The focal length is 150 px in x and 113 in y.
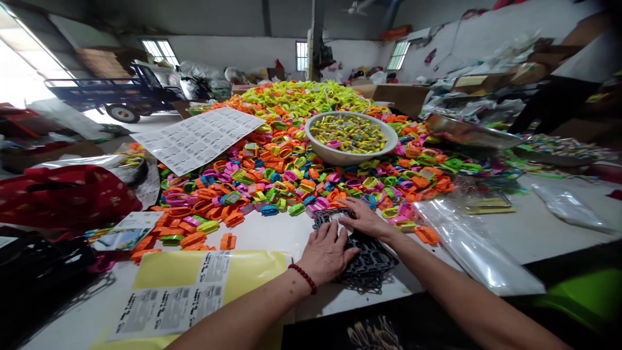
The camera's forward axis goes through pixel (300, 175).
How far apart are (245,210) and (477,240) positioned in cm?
64.1

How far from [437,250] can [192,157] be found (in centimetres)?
85.5

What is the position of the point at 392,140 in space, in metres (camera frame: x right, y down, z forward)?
(0.354, -0.180, 0.591)

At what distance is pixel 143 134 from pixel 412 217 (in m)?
1.045

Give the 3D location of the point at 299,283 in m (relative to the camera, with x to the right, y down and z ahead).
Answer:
(-0.002, 0.241, 0.259)

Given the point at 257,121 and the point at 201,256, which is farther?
the point at 257,121

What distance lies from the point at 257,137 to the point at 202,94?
492.9cm

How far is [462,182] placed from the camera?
1.600 feet

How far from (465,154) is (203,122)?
3.597 feet

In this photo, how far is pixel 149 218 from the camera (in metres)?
0.459

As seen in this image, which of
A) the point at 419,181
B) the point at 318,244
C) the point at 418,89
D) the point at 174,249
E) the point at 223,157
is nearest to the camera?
the point at 318,244

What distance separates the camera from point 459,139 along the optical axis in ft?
1.874

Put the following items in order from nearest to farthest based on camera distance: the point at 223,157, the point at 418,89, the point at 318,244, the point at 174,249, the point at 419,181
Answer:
the point at 318,244
the point at 174,249
the point at 419,181
the point at 223,157
the point at 418,89

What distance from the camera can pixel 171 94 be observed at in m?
3.932

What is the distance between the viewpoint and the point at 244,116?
2.128 ft

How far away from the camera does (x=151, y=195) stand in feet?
1.819

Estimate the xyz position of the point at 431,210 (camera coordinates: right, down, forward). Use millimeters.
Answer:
(399, 138, 466)

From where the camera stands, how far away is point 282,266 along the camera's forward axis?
13.47 inches

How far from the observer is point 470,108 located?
2.399m

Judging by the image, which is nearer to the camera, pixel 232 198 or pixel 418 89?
pixel 232 198

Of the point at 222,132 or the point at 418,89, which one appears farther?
the point at 418,89

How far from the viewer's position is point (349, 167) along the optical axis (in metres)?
0.617

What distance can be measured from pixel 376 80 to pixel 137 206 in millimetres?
3470
